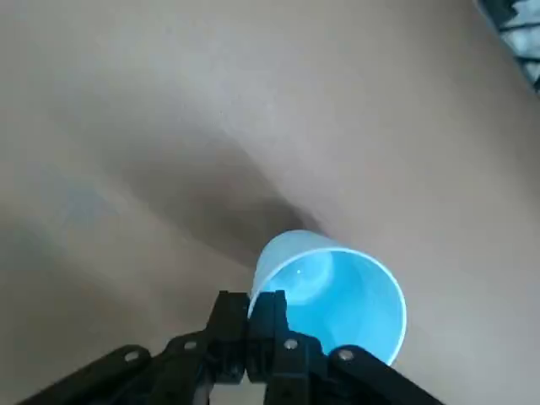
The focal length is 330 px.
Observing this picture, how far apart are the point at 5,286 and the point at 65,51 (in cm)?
16.9

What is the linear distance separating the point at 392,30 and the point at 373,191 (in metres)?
0.12

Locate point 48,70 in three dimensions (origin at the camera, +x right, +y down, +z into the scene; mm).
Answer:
(-146, -88, 210)

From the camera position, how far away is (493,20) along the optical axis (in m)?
0.23

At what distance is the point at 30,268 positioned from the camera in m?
0.23

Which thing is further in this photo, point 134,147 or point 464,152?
point 464,152

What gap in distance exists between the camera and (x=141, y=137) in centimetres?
22.4

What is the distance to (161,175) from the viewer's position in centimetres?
23.0

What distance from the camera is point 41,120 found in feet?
0.70

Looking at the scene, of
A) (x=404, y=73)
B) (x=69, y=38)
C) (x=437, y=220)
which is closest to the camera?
(x=69, y=38)

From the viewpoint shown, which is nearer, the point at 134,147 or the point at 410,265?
the point at 134,147

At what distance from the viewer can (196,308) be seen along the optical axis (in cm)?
25.1

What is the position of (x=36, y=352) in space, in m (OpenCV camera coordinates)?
(-0.178, 0.110, 0.244)

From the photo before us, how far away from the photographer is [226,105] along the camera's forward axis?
0.23 meters

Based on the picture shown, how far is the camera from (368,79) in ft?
0.76

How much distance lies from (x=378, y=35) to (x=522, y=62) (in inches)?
4.47

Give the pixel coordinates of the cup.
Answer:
(337, 291)

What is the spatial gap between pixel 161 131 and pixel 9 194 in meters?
0.11
